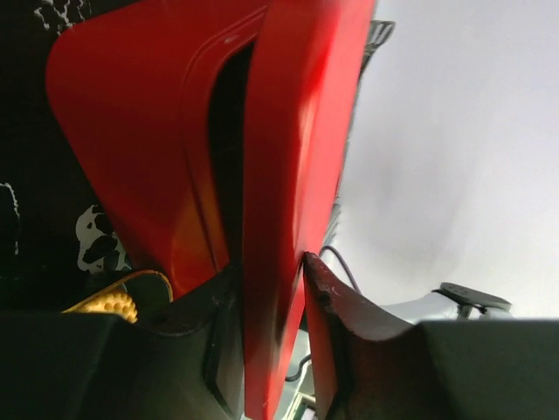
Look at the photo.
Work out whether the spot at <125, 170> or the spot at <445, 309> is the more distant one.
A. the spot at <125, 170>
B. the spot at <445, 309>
B. the spot at <445, 309>
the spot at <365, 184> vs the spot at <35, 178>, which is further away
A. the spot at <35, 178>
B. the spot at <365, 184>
B. the spot at <365, 184>
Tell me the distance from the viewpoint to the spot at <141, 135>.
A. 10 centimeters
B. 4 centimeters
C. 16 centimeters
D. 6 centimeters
A. 10 centimeters
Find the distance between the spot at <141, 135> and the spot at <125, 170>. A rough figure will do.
2 centimeters
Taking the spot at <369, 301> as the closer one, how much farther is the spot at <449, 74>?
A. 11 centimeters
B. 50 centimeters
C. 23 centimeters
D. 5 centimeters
B. 50 centimeters
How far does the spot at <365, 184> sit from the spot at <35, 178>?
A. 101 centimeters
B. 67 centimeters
B. 67 centimeters
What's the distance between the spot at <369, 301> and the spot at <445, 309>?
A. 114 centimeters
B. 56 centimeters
B. 56 centimeters
